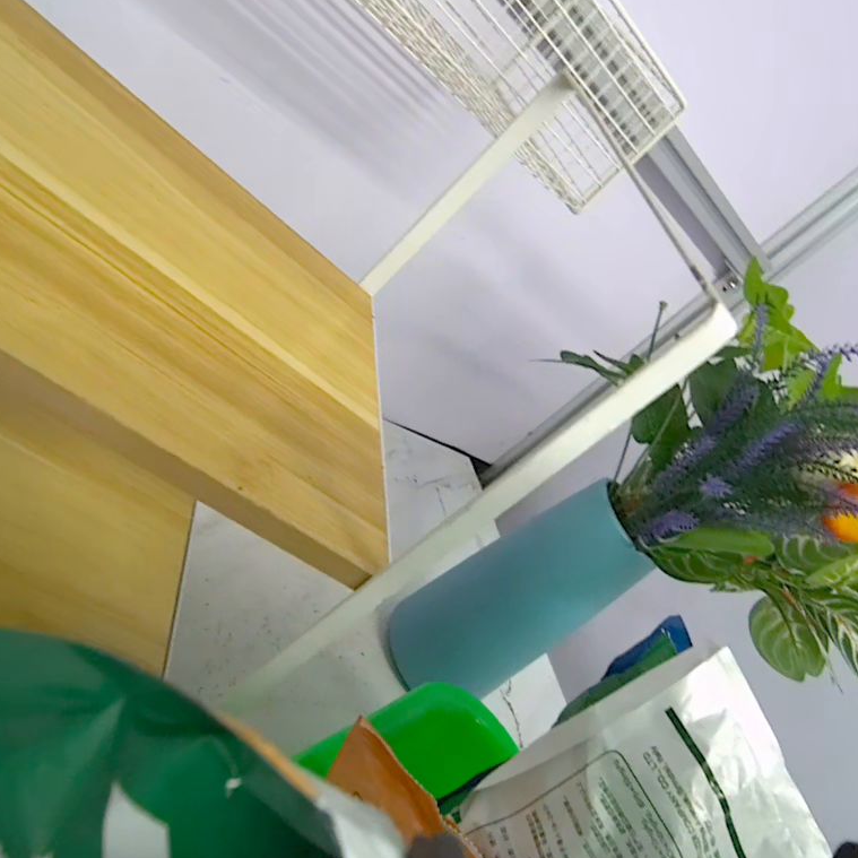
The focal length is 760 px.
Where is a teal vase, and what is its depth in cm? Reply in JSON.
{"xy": [505, 605], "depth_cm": 57.0}
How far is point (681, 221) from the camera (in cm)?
75.2
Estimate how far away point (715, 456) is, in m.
0.479
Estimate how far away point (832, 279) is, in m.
0.804
